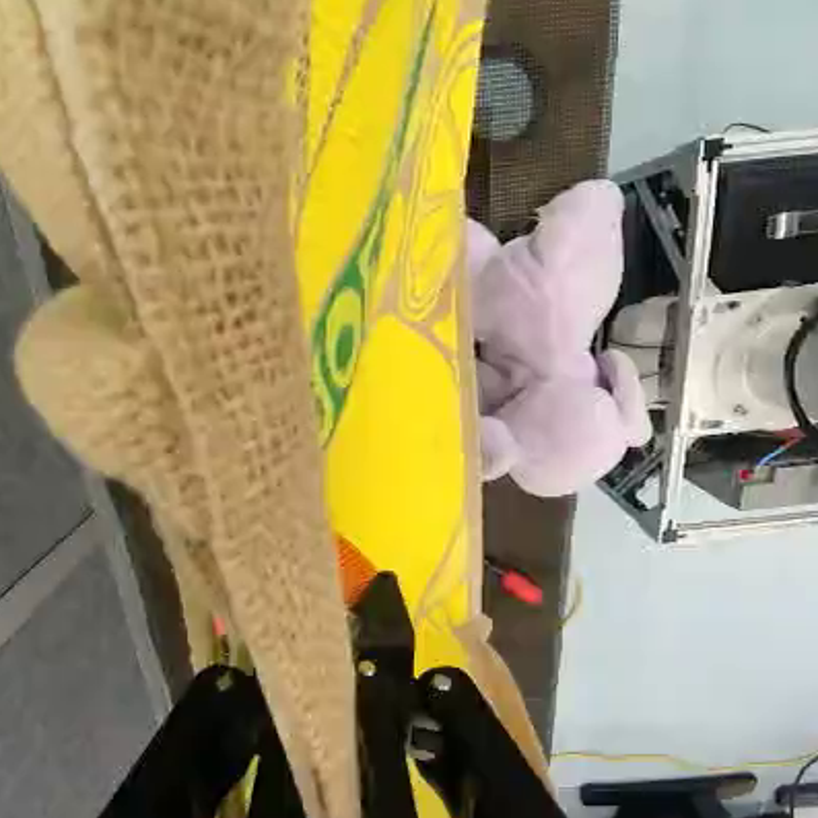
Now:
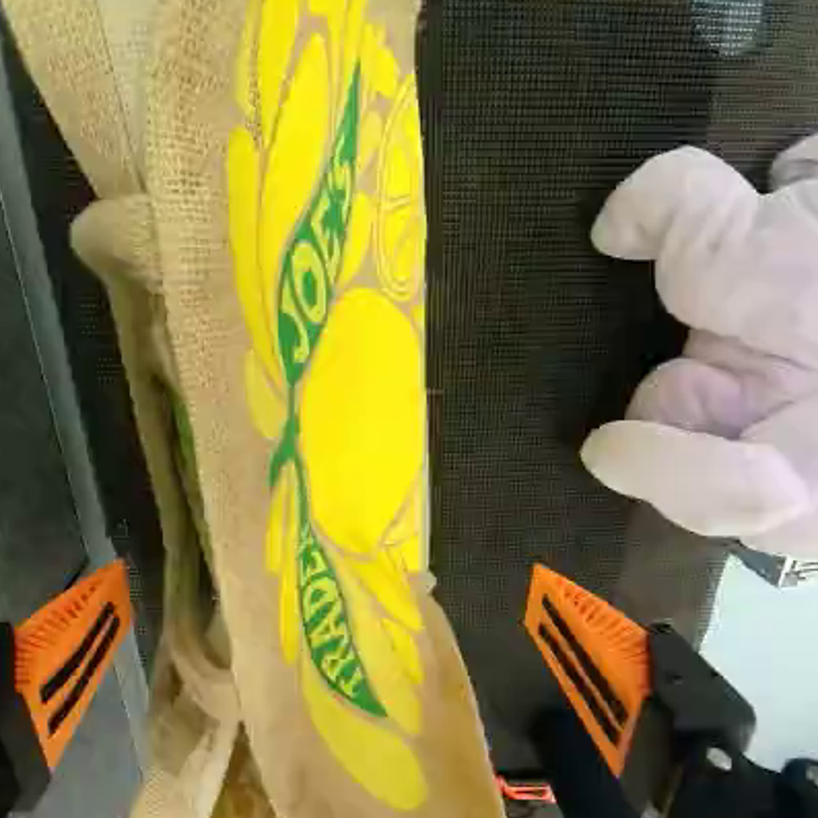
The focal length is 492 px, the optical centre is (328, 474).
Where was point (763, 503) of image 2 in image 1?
[491, 456]
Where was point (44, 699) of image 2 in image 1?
moved
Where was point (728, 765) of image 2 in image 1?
on the gripper
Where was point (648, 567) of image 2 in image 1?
[506, 518]
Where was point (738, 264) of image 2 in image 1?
[474, 297]
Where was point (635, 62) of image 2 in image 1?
hidden
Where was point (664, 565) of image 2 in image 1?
[520, 517]
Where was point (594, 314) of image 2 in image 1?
hidden
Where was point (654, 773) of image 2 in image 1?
on the gripper
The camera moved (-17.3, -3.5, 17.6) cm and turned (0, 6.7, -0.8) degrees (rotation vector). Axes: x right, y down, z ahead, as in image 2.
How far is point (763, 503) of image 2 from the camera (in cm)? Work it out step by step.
Match in image 1: (491, 456)
Lens distortion: too large to triangulate
Depth by eye ~ 30.5 cm
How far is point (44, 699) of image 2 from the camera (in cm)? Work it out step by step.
Match in image 1: it moved, so can't triangulate
Depth by eye ~ 12.3 cm
